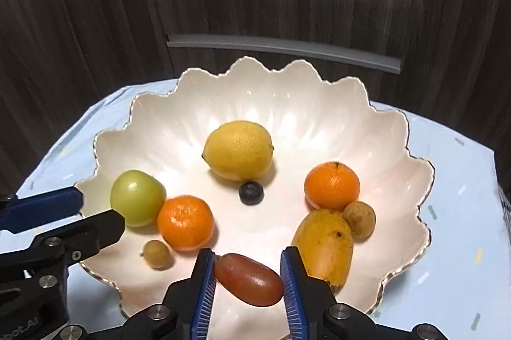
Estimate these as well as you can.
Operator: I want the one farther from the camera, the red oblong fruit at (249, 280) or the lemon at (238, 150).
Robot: The lemon
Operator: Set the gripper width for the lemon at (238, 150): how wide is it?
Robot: 59 mm
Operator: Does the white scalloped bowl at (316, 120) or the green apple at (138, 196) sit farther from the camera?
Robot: The white scalloped bowl
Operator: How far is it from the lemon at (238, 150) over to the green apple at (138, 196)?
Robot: 89 mm
